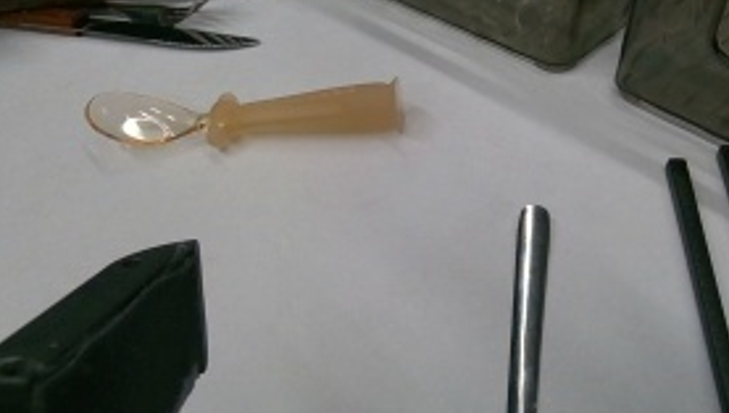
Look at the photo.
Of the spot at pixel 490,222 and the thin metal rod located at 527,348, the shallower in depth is the thin metal rod located at 527,348.
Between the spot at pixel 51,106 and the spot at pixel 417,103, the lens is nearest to the spot at pixel 417,103.
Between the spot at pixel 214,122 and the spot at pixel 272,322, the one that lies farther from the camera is the spot at pixel 214,122.
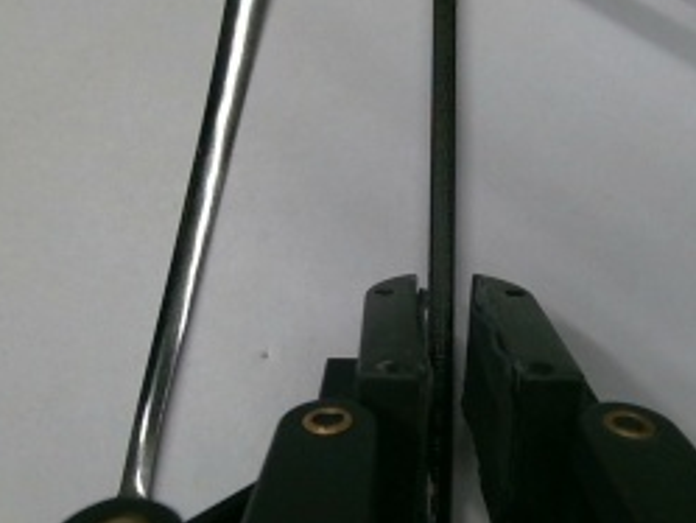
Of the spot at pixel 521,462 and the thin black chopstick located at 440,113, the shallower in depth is the spot at pixel 521,462.
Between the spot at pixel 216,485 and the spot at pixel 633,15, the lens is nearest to the spot at pixel 216,485.
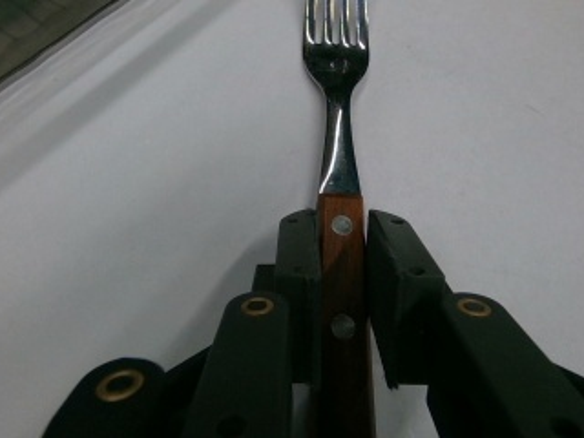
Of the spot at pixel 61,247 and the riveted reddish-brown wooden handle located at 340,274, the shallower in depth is the riveted reddish-brown wooden handle located at 340,274.
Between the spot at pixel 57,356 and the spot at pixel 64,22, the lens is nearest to the spot at pixel 57,356.
